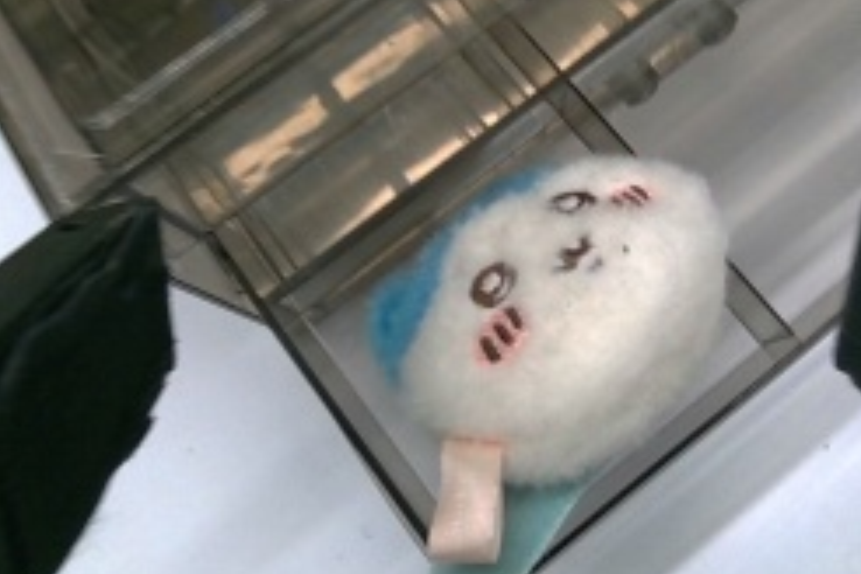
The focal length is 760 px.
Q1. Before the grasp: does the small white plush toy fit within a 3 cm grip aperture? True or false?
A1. False

